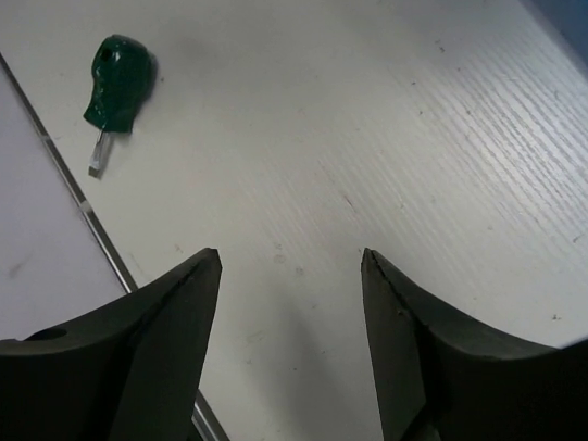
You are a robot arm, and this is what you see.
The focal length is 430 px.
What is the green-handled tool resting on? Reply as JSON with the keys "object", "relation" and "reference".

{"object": "green-handled screwdriver", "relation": "on", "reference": "pale, worn surface"}

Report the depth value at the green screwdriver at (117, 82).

about 26.6 centimetres

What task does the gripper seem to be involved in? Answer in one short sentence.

The open gripper may be getting ready to pick up a screwdriver.

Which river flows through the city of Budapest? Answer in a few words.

The Danube

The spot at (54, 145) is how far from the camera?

about 32.0 centimetres

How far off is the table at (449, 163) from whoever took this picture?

about 22.6 centimetres

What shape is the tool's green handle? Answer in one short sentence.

The handle is short and stubby, with a rounded end.

